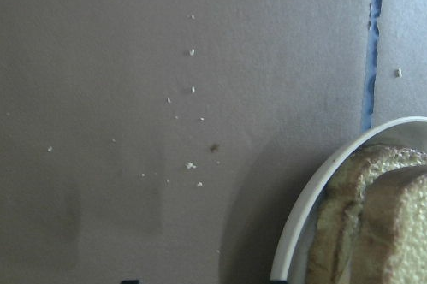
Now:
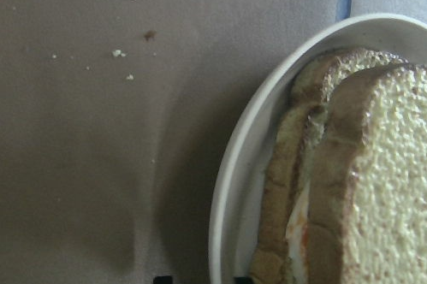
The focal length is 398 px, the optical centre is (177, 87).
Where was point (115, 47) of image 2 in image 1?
[188, 161]
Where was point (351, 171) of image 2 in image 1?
[386, 269]
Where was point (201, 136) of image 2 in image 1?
[255, 226]
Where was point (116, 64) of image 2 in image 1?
[189, 175]
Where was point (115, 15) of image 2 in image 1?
[187, 135]
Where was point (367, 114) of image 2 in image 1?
[397, 219]
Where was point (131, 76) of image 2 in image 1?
[200, 183]
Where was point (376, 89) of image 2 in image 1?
[403, 197]
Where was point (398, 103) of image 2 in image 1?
[421, 207]
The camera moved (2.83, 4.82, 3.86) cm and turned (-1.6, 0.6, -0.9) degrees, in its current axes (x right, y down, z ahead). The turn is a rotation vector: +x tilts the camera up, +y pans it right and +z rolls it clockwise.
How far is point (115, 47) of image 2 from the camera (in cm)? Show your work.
Match in image 1: (188, 161)
Lens distortion: small
With the camera's turn undone = (188, 161) rotated by (1.6, -0.6, 0.9) degrees = (183, 150)
Disparity in y = 150 - 47 = 103 px
Pixels from centre = 150 - 87 = 63 px
Depth = (focal length * move down - pixels from centre * move ahead) / disparity = (398 * 4.82 - 63 * 3.86) / 103 = (1918.36 - 243.18) / 103 = 1675.18 / 103 = 16.3 cm
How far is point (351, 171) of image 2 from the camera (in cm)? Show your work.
Match in image 1: (386, 269)
Lens distortion: small
With the camera's turn undone = (386, 269) rotated by (1.6, -0.6, 0.9) degrees = (375, 258)
Disparity in y = 258 - 171 = 87 px
Pixels from centre = 258 - 87 = 171 px
Depth = (focal length * move down - pixels from centre * move ahead) / disparity = (398 * 4.82 - 171 * 3.86) / 87 = (1918.36 - 660.06) / 87 = 1258.3 / 87 = 14.5 cm
